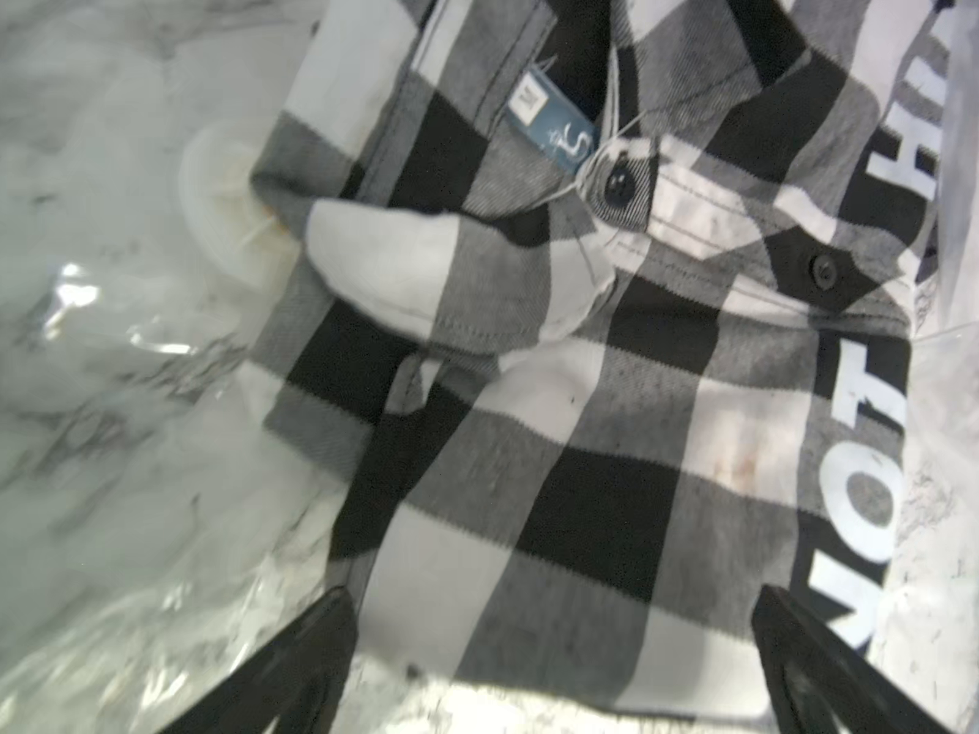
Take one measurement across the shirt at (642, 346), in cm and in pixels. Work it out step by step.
Real span ≈ 21.0 cm
Opposite edges: (270, 317), (907, 368)
Span in pixels = √((907 − 270)² + (368 − 317)²) = 639 px
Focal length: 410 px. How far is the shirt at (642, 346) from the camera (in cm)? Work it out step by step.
Distance = focal length × real span / span in pixels = 410 × 21.0 / 639 = 13.5 cm
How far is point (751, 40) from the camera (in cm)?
12.4
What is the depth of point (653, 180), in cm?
14.3
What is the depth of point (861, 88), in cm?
14.9
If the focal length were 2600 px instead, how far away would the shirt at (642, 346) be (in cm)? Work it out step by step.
Distance = focal length × real span / span in pixels = 2600 × 21.0 / 639 = 85.4 cm
